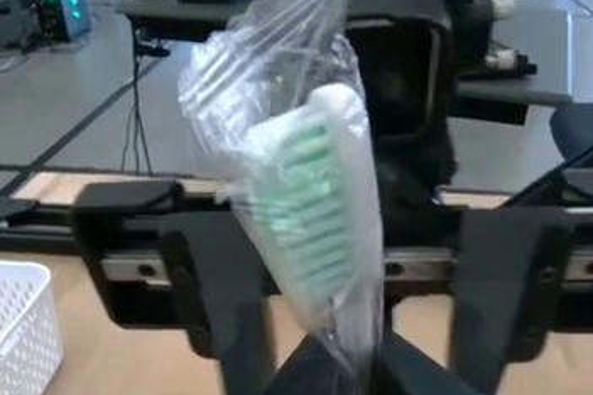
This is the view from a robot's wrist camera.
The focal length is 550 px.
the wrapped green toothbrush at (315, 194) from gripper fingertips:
3.5 cm
